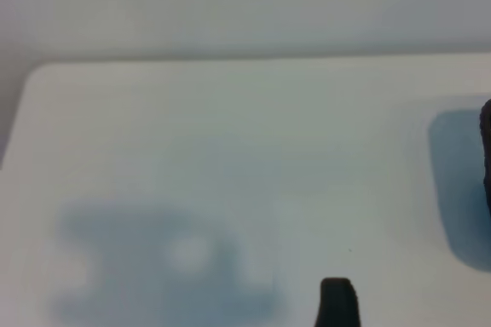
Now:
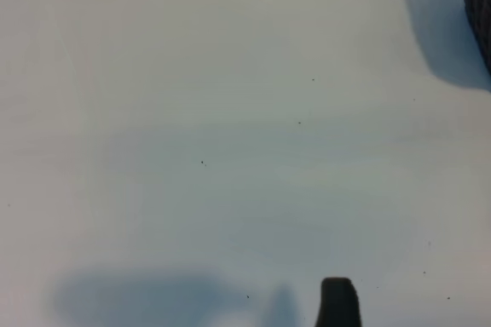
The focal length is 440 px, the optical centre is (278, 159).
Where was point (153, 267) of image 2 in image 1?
out of view
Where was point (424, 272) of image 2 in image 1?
out of view
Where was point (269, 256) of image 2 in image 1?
out of view
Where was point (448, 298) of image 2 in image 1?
out of view
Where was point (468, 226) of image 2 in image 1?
out of view
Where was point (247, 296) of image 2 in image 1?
out of view
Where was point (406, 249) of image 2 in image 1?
out of view
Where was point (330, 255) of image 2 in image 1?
out of view
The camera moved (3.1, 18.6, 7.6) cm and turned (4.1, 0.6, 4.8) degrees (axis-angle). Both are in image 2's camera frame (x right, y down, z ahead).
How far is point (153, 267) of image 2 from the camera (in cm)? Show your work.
In image 1: out of view, so can't triangulate
Depth ≈ 32.1 cm
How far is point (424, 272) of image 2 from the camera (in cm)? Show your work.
In image 1: out of view, so can't triangulate
Depth ≈ 31.7 cm
